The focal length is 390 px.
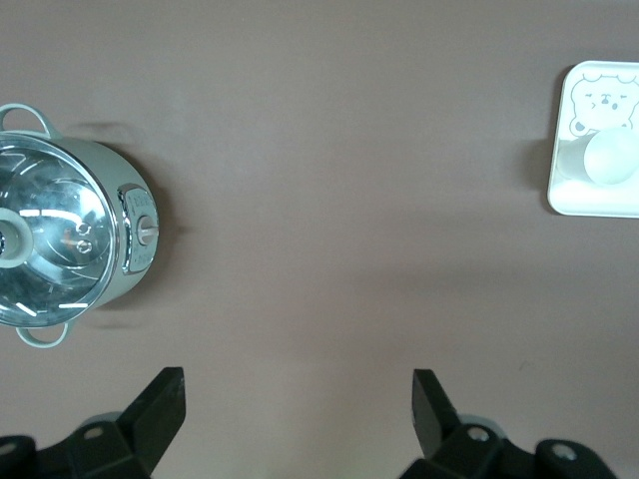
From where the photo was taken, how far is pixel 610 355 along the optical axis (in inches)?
24.82

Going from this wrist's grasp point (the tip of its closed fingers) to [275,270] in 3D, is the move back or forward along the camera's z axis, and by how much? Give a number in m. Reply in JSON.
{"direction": "forward", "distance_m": 0.448}

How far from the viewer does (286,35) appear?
0.555 m

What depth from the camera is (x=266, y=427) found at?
2.157 feet

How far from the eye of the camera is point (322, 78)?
0.564 meters

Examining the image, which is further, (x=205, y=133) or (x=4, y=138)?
(x=205, y=133)

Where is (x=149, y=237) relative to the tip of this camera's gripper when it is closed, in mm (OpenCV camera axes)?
(-225, -72, 358)

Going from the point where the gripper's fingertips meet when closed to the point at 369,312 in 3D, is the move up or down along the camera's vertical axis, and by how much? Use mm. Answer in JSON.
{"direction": "down", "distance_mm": 49}

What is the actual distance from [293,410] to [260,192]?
36.9 centimetres

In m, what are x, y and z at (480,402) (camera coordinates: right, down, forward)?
(0.265, 0.267, 0.645)

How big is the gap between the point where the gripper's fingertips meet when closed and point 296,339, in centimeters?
47.7

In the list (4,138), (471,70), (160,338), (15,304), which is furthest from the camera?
(160,338)

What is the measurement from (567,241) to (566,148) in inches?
5.72

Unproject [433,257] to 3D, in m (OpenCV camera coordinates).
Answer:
(0.174, 0.022, 0.607)

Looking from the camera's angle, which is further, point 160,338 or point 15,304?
point 160,338

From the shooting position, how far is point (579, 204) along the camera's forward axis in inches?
22.95

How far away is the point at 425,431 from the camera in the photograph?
0.435ft

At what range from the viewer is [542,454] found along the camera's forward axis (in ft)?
0.314

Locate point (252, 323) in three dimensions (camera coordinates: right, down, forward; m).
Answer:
(-0.114, 0.130, 0.627)

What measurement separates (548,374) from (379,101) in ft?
1.710

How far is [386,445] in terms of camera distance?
25.99 inches

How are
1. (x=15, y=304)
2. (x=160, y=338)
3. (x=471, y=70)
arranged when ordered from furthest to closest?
(x=160, y=338)
(x=471, y=70)
(x=15, y=304)

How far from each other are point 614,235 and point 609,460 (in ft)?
1.286

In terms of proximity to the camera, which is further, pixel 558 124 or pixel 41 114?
pixel 558 124

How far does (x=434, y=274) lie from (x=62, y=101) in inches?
24.59

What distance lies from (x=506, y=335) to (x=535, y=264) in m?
0.124

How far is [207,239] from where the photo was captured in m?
0.605
